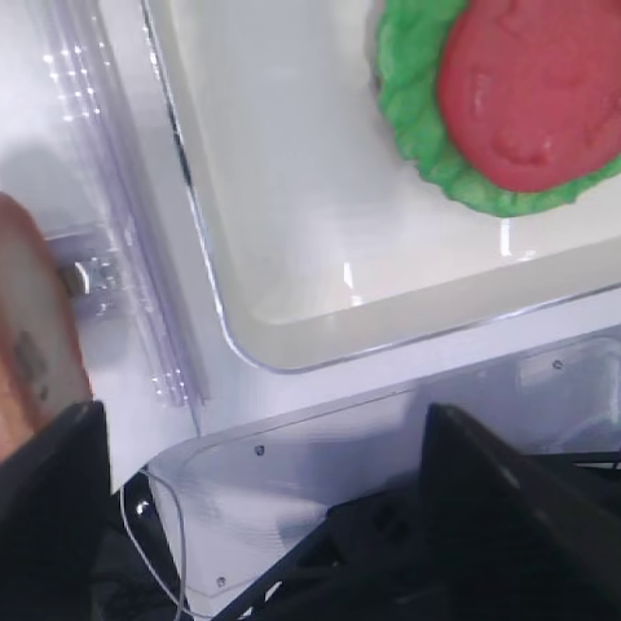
How far in the gripper's pointing direction does the tray at <274, 233> lie beyond the fingertips?
1) 1 centimeter
2) 14 centimeters
3) 3 centimeters
4) 6 centimeters
=> 2
